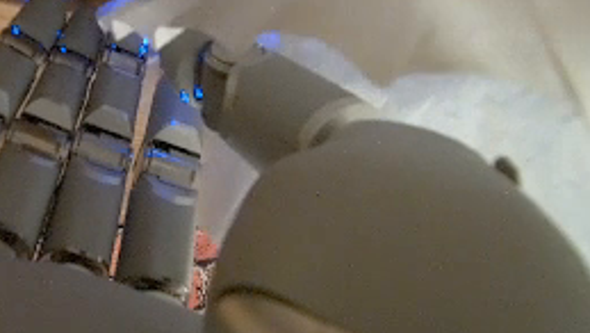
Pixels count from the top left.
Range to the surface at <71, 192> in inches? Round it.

4 inches

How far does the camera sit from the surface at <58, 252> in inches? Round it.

4 inches

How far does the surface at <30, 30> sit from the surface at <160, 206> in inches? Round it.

2 inches

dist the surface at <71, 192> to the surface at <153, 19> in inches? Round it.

2 inches

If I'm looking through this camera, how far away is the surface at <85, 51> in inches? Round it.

5 inches

